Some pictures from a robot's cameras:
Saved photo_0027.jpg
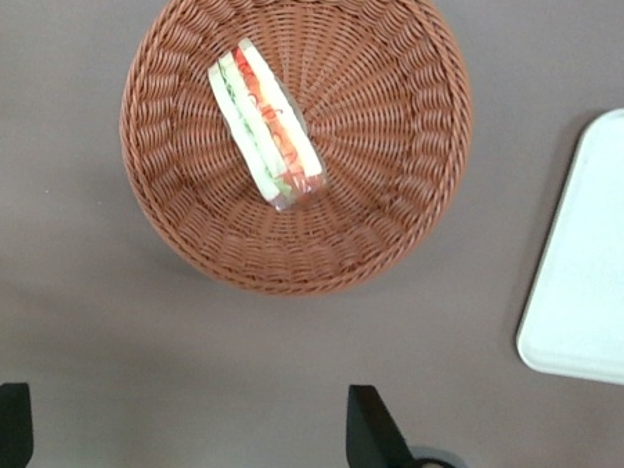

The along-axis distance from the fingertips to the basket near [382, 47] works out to 33.4 cm.
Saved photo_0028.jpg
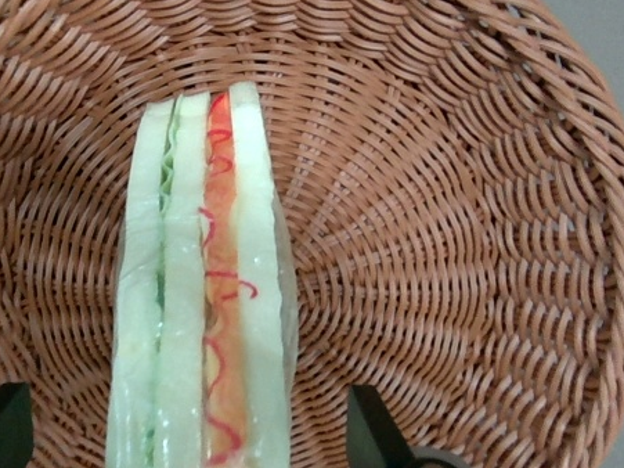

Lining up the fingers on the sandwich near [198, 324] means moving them 0.2 cm to the right and 2.4 cm up.
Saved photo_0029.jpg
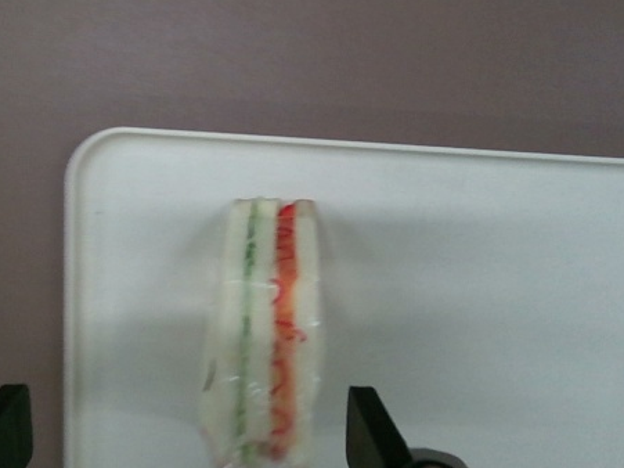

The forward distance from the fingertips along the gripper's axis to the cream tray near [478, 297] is 16.3 cm.
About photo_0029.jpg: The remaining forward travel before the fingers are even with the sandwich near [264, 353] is 9.1 cm.
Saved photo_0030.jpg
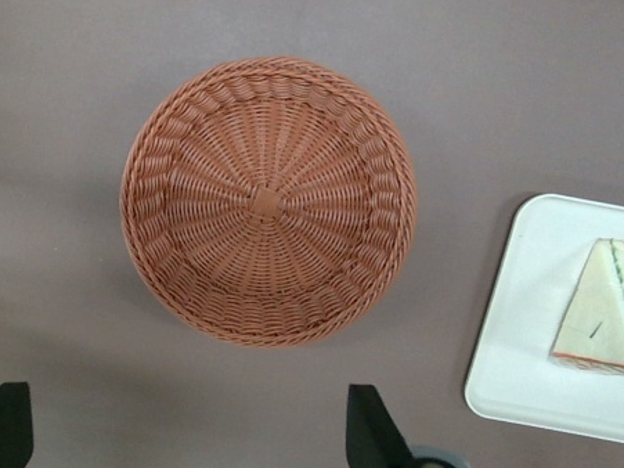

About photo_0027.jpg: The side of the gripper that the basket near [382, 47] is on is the right.
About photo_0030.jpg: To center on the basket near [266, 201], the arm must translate right.
